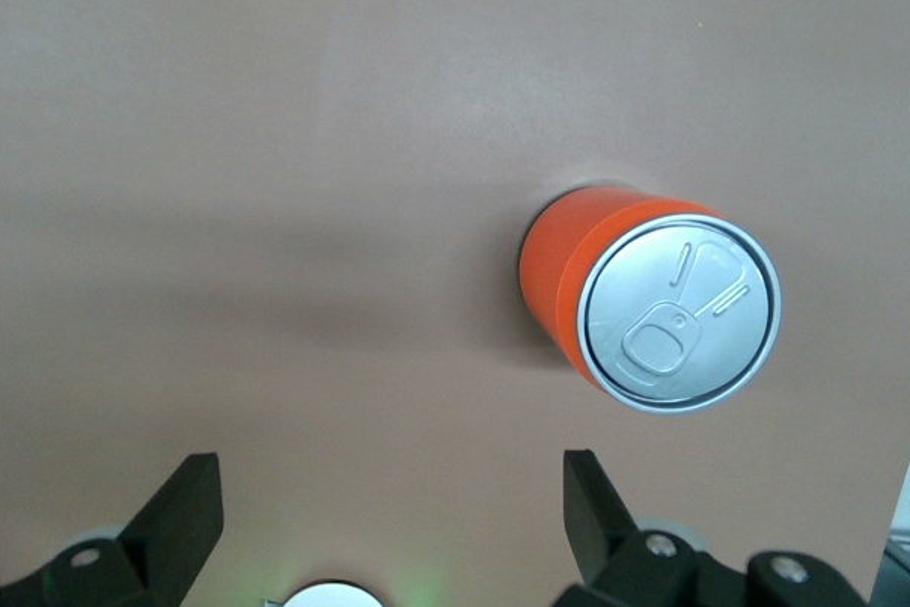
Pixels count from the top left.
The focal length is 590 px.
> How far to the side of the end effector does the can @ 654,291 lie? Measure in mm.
Something like 191 millimetres to the right.
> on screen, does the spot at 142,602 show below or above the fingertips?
In the picture, the spot at 142,602 is below the fingertips.
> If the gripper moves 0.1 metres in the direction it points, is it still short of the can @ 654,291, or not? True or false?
True.
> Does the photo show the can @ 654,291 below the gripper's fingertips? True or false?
False.
